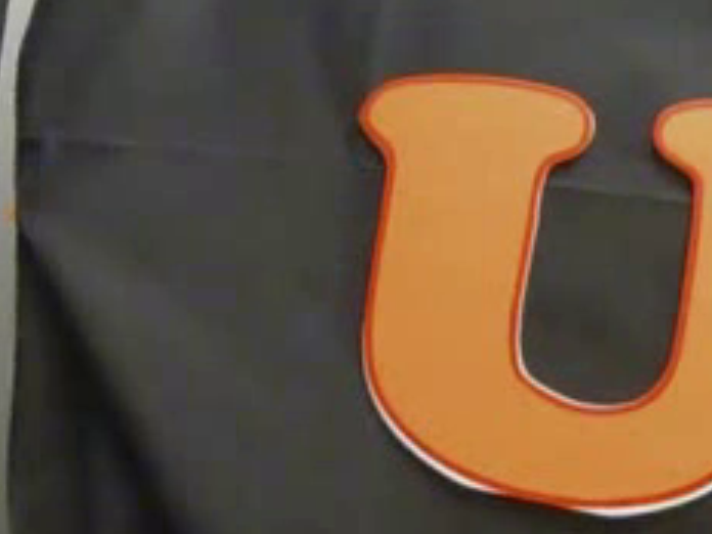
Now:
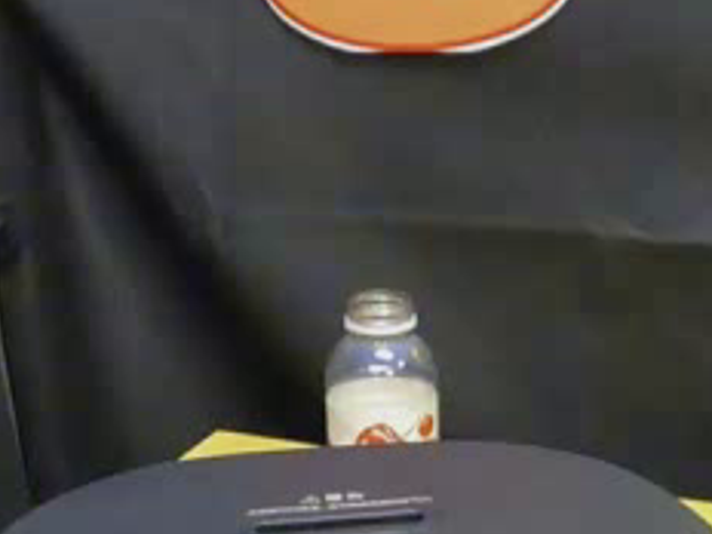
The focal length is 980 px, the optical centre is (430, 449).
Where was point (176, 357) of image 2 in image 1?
out of view
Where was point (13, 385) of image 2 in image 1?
out of view
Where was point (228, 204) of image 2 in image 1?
out of view
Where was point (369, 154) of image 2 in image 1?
out of view
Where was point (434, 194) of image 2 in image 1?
out of view
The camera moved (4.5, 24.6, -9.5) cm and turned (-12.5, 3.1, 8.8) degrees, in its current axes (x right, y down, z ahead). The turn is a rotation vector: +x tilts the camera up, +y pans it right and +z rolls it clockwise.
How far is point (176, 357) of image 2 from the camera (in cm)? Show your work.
Same point in image 1: out of view, so can't triangulate
Estimated depth ≈ 89.9 cm
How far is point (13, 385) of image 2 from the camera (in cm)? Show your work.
Same point in image 1: out of view, so can't triangulate
Estimated depth ≈ 93.4 cm
